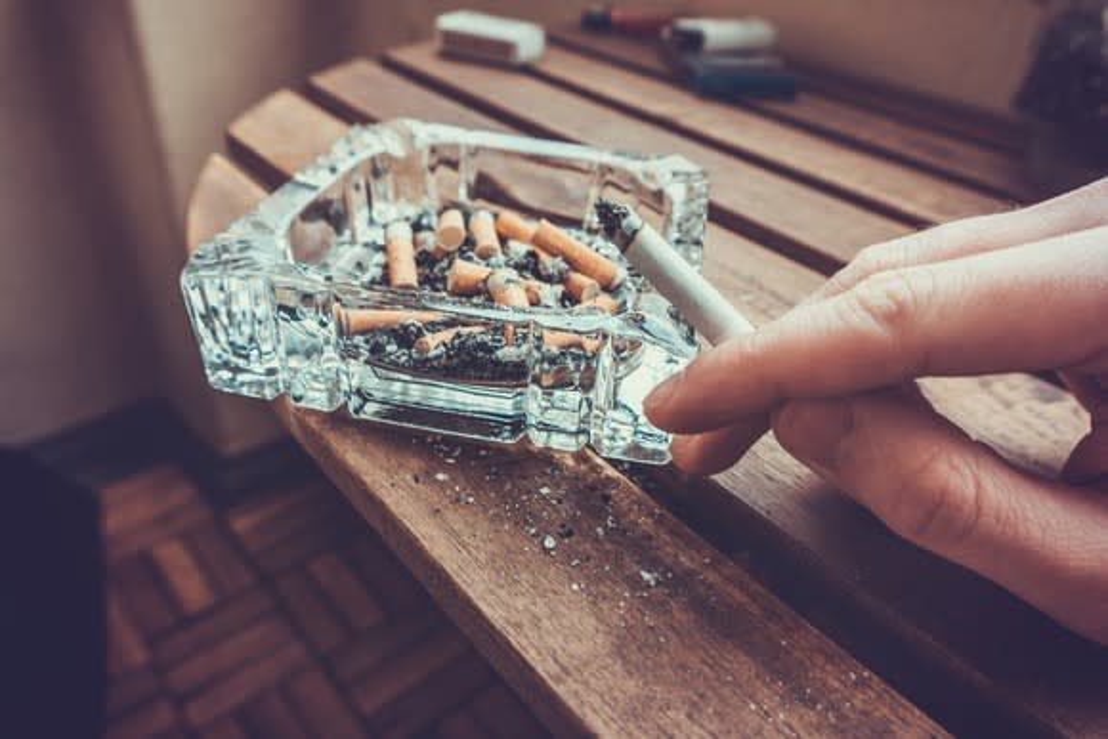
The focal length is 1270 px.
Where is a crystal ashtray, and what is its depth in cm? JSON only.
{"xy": [472, 388], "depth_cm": 36.2}
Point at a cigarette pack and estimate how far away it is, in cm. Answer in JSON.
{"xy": [490, 37], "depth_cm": 64.7}
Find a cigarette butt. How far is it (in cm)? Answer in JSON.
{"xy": [379, 319], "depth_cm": 35.8}
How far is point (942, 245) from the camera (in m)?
0.340
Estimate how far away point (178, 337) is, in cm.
86.8
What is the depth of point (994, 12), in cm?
61.6
